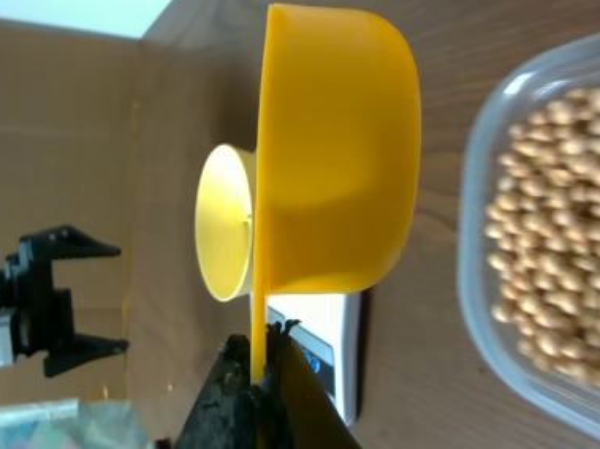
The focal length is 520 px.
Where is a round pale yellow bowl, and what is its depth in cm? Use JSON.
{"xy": [225, 195], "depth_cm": 44.5}
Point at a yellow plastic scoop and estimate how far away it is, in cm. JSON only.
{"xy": [337, 152], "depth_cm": 9.6}
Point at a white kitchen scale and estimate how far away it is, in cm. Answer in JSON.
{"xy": [328, 312], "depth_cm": 36.7}
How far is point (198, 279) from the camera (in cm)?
70.3
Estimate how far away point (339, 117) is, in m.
0.097
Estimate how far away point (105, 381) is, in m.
1.155
